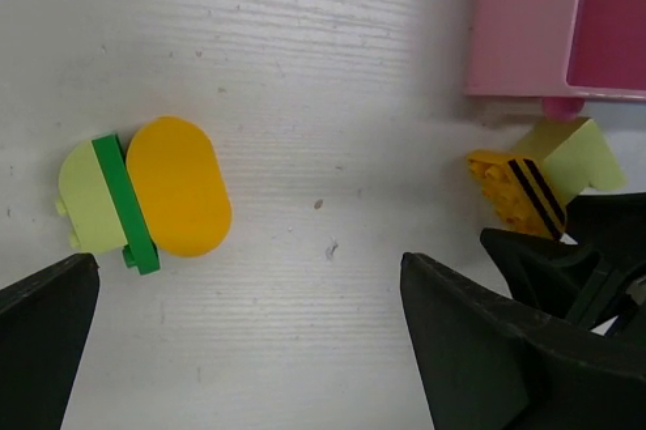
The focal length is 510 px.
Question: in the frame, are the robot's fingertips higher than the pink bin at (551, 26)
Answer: No.

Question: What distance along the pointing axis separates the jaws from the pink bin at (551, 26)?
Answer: The forward offset of the pink bin at (551, 26) from the gripper's fingertips along the approach axis is 120 millimeters.

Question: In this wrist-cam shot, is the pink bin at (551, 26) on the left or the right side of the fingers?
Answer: For alignment with the pink bin at (551, 26), the direction of travel is right.

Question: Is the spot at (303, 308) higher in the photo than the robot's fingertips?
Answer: No.

